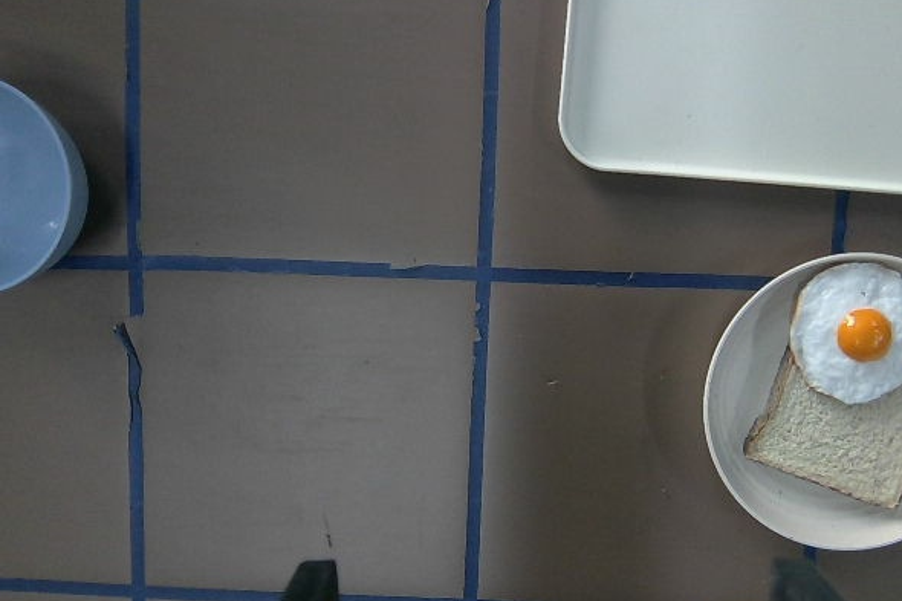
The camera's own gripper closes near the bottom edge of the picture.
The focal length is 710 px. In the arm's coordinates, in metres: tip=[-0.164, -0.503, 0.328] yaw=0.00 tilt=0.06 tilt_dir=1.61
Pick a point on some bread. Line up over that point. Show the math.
Bread: pixel (853, 450)
Where the gripper would land: (516, 381)
Offset right in the image ≈ 0.225 m
Offset up in the image ≈ -0.048 m
Image right, in the arm's axes = (cos(yaw), sin(yaw)) = (cos(0.00), sin(0.00)) = (1.000, 0.000)
Image up, in the arm's axes = (-sin(yaw), cos(yaw)) = (0.000, 1.000)
Move = offset right * image right + offset up * image up = 0.225 * (1.000, 0.000) + (-0.048) * (0.000, 1.000) = (0.225, -0.048) m
New position = tip + move = (-0.164, -0.503) + (0.225, -0.048) = (0.061, -0.551) m
Distance to move = sqrt(0.225^2 + (-0.048)^2) = 0.230 m
Lined up before moving (within 0.02 m)? 0.230 >= 0.02, so no
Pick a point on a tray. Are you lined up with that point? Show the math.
Tray: pixel (797, 69)
Where the gripper would land: (516, 381)
Offset right in the image ≈ 0.189 m
Offset up in the image ≈ 0.206 m
Image right, in the arm's axes = (cos(yaw), sin(yaw)) = (cos(0.00), sin(0.00)) = (1.000, 0.000)
Image up, in the arm's axes = (-sin(yaw), cos(yaw)) = (0.000, 1.000)
Move = offset right * image right + offset up * image up = 0.189 * (1.000, 0.000) + 0.206 * (0.000, 1.000) = (0.189, 0.206) m
New position = tip + move = (-0.164, -0.503) + (0.189, 0.206) = (0.025, -0.297) m
Distance to move = sqrt(0.189^2 + 0.206^2) = 0.280 m
Lined up (within 0.02 m)? 0.280 >= 0.02, so no
